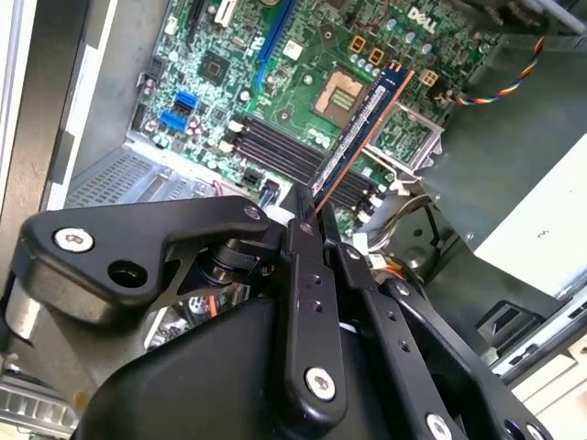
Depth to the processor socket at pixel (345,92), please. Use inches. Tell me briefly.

Around 12.5 inches.

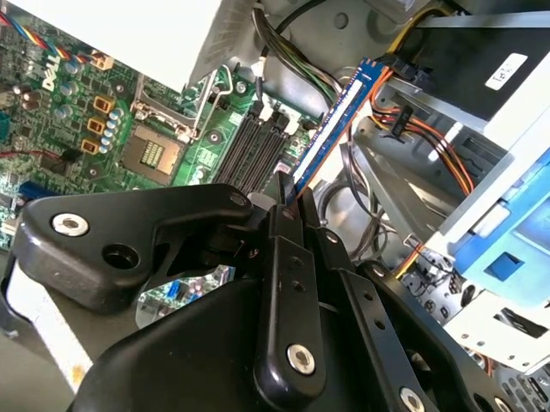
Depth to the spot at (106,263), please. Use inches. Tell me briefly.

Around 2.6 inches.

